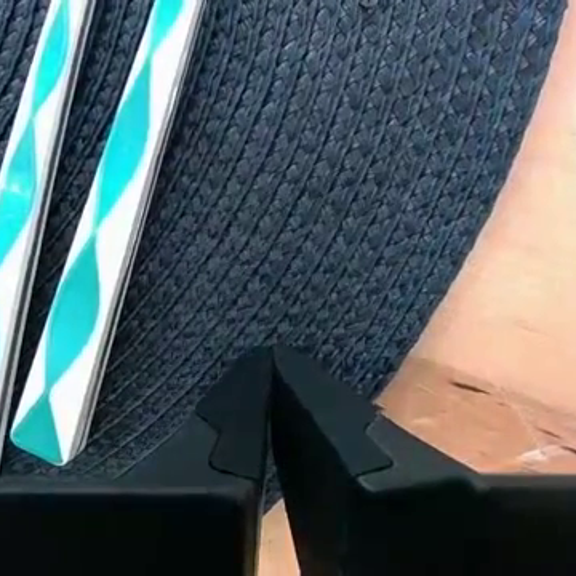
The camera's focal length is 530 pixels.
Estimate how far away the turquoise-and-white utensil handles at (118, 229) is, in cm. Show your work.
True span: about 1.3 cm
Opposite edges: (80, 217), (139, 236)
Span in pixels = sqrt((139 - 80)^2 + (236 - 217)^2) = 62 px
Distance = focal length * true span / span in pixels = 530 * 1.3 / 62 = 11.1 cm
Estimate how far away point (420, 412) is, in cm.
10.9
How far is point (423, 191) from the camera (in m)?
0.105
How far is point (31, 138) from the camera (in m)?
0.114
